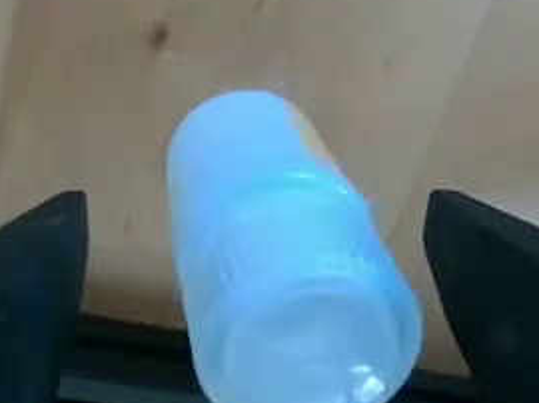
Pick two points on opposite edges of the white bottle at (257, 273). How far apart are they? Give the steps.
True size ≈ 3.0 cm
Edge pixels: (186, 309), (370, 217)
Size in pixels = √((370 − 186)² + (309 − 217)²) = 206 px
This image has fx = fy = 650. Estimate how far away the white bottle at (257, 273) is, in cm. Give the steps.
Depth = focal length × true size / size in pixels = 650 × 3.0 / 206 = 9.5 cm
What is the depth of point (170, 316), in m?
0.16
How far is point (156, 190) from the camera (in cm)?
14.6
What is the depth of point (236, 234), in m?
0.10
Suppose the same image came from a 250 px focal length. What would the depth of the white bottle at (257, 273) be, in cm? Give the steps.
Depth = focal length × true size / size in pixels = 250 × 3.0 / 206 = 3.6 cm
